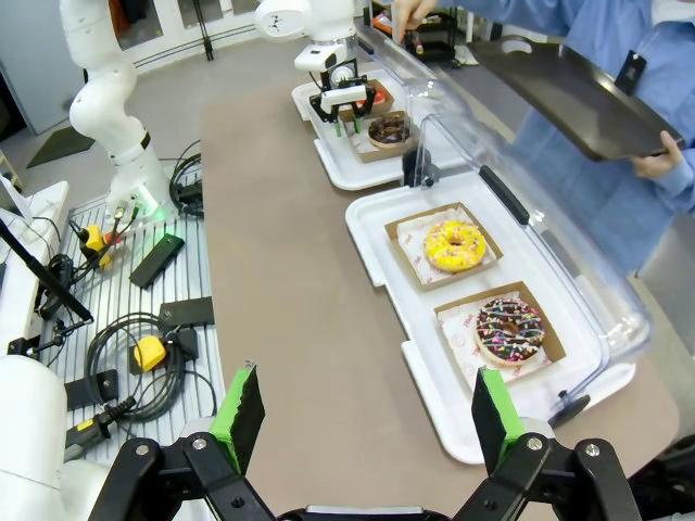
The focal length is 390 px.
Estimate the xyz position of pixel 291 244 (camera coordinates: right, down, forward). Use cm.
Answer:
(-10.2, -4.0, 64.7)

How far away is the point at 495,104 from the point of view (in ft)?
9.028

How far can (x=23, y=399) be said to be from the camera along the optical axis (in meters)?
0.259

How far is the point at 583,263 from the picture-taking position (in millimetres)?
349

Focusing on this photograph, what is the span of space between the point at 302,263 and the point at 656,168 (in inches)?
21.77

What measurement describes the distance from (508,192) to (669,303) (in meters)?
1.828

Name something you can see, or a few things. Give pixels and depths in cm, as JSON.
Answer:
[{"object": "dark sprinkled donut", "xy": [509, 329], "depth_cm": 47.9}, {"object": "yellow donut", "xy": [455, 244], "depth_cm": 59.3}]

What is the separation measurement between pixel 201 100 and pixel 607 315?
3.264 meters

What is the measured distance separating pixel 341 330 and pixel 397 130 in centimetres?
46.3

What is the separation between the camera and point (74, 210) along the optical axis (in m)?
1.019

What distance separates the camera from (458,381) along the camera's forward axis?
0.482 metres

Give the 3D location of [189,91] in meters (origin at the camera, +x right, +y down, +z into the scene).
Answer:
(-1.432, -1.554, 3.006)

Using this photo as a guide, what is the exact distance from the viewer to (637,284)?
1603 millimetres

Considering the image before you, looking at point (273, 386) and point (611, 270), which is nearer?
point (611, 270)

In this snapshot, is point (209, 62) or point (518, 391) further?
point (209, 62)

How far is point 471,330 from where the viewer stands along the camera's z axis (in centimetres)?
52.1

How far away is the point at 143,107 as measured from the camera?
2.943 meters

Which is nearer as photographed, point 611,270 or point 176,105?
point 611,270
